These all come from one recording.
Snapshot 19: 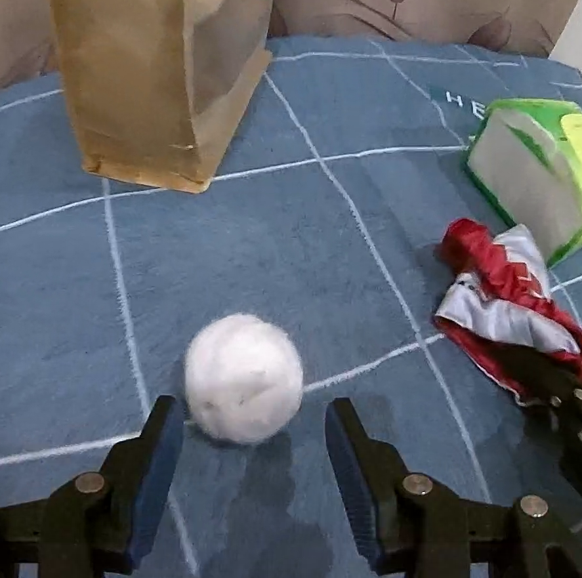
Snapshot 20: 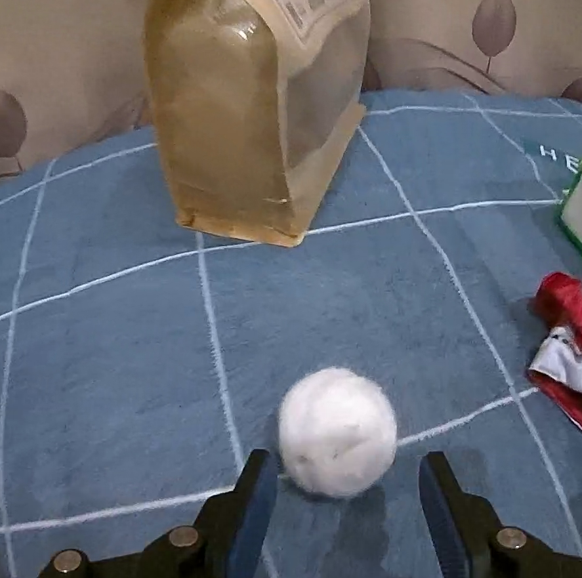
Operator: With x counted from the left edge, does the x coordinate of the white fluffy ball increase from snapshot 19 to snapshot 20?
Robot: yes
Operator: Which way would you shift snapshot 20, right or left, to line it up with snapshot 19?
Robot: left
